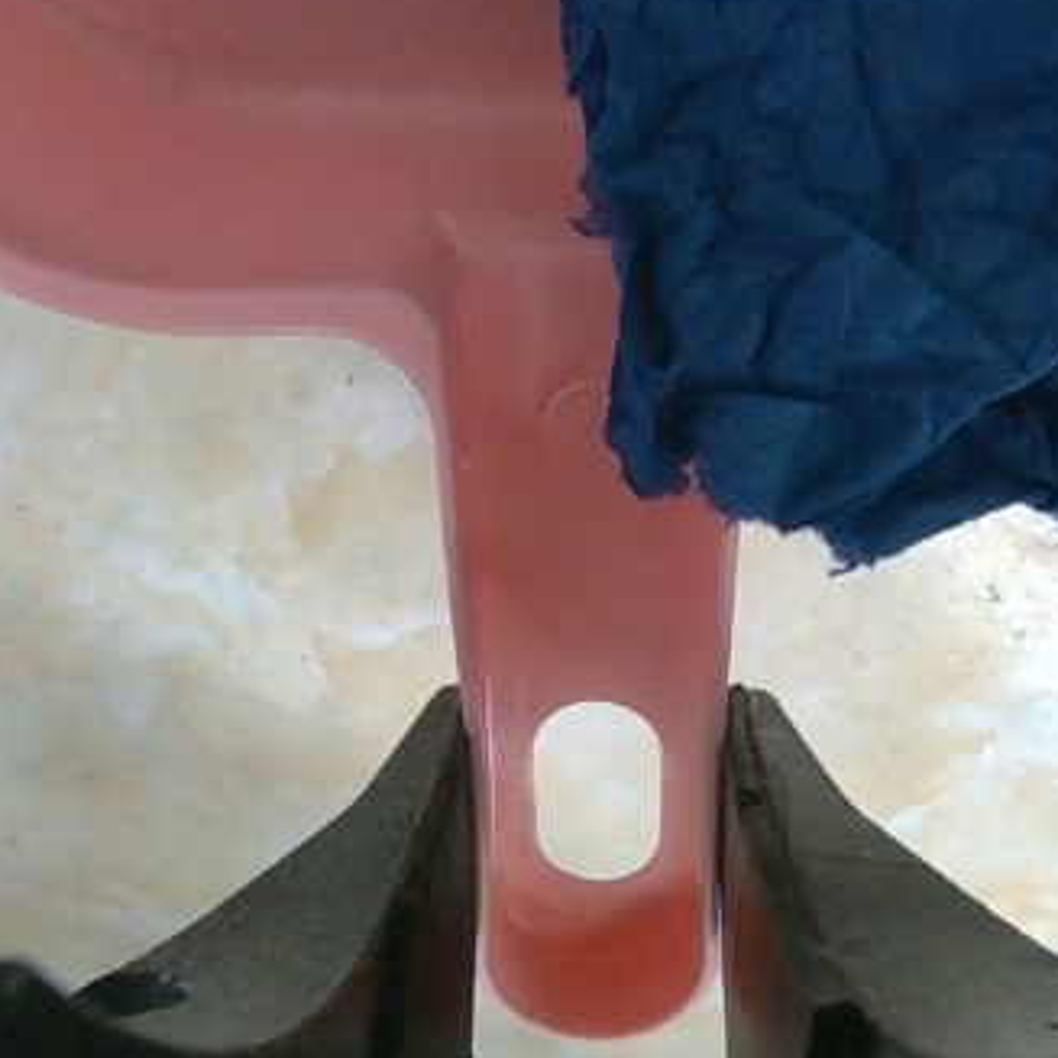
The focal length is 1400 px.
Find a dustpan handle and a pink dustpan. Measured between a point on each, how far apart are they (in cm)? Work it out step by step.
Dustpan handle: at (590, 571), depth ~ 12.3 cm
Pink dustpan: at (134, 14), depth ~ 12.8 cm
Difference across the image ~ 6.6 cm
Depth difference = 12.8 - 12.3 = 0.5 cm
Distance = sqrt(difference across the image**2 + depth difference**2) = sqrt(6.6**2 + 0.5**2) = 6.6 cm
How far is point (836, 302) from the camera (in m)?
0.094
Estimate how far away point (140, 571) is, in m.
0.199
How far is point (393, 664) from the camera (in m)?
0.211
